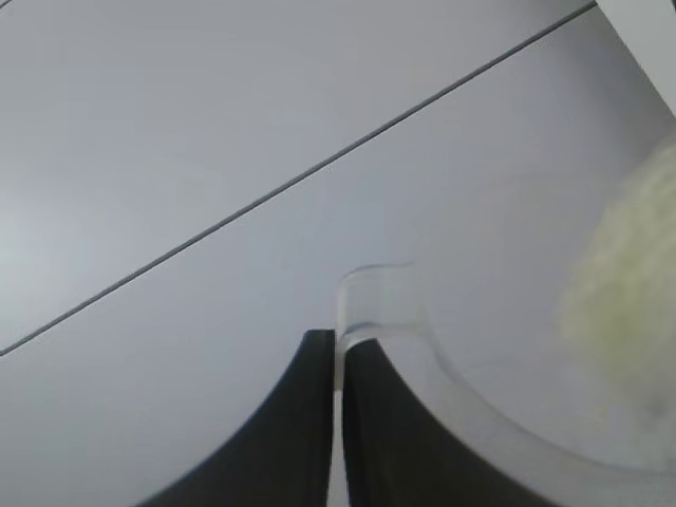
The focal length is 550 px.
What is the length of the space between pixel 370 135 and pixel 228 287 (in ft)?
0.650

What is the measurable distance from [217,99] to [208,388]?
0.900 feet

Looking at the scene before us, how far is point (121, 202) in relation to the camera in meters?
0.525

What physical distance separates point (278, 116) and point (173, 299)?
20.1 cm

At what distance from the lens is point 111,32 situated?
52.7 cm

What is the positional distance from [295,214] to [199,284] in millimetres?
113

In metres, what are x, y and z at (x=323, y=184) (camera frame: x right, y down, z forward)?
(-0.020, -0.053, 0.523)

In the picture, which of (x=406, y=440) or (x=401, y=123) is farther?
(x=401, y=123)

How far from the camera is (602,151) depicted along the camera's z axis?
1.690 feet

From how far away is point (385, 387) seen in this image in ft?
0.306

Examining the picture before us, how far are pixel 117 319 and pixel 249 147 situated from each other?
207mm

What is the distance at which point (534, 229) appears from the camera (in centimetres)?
50.3

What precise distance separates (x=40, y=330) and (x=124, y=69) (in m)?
0.263

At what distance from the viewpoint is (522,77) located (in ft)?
1.734

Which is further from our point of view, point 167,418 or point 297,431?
point 167,418

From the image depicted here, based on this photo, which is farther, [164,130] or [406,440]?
[164,130]

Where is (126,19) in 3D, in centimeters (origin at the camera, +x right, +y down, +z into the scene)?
(-20.9, -21.1, 52.7)

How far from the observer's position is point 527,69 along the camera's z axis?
528 millimetres

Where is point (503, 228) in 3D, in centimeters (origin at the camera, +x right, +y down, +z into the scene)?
(14.7, -1.0, 50.6)

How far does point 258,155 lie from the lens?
0.523 metres

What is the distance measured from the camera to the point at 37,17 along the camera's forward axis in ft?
1.734
